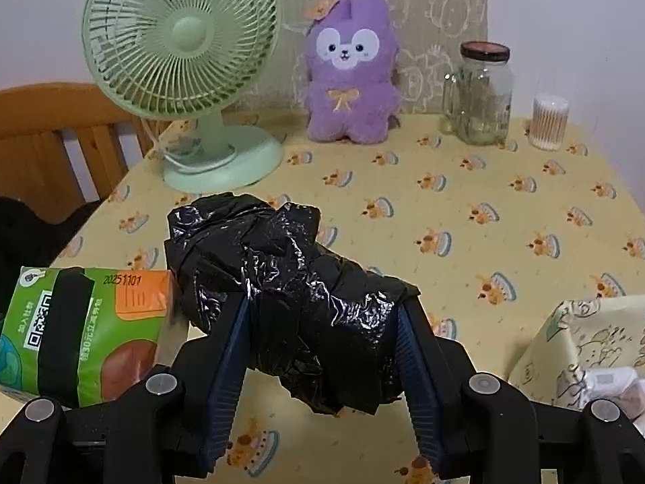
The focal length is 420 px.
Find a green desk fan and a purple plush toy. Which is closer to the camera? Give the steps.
Green desk fan: pixel (181, 17), depth ≈ 35.7 cm
Purple plush toy: pixel (353, 47), depth ≈ 54.7 cm
Comparison: 35.7 < 54.7
Closer: green desk fan
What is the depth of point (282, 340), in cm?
11.2
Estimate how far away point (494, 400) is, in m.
0.07
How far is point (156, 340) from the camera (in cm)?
11.4
